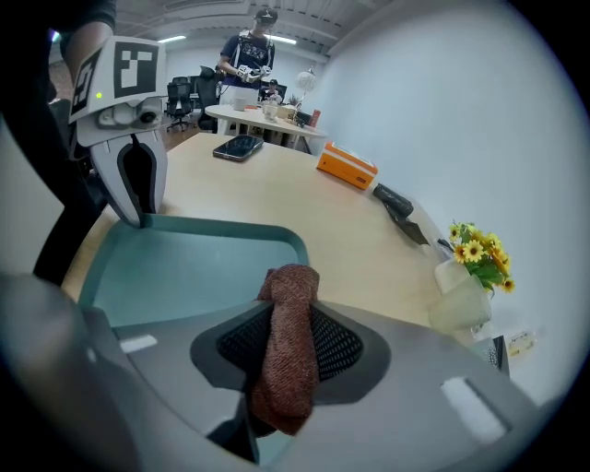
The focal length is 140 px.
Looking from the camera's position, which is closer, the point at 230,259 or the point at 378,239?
the point at 230,259

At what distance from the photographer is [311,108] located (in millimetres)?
2446

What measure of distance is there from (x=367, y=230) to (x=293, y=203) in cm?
15.2

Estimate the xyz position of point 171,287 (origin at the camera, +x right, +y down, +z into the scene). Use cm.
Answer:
(-11.8, 5.3, 10.3)

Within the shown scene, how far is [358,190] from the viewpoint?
0.359 metres

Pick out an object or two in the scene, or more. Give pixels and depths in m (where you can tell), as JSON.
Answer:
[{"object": "cloth", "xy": [288, 342], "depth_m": 0.075}, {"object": "person", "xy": [250, 47]}]

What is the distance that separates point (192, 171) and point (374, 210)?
41.1 cm

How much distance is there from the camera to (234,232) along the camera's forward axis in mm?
157

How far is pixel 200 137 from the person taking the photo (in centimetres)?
32.1

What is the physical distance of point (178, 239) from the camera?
0.134 m

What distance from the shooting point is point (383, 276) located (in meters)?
0.189

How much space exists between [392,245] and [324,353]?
256mm

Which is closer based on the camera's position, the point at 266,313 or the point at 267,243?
the point at 266,313

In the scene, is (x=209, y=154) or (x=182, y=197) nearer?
(x=182, y=197)

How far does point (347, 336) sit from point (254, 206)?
0.193 metres

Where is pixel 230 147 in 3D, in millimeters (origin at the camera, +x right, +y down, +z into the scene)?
(-155, -205, 288)

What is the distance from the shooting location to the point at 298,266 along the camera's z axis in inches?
4.70

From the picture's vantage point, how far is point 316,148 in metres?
2.291
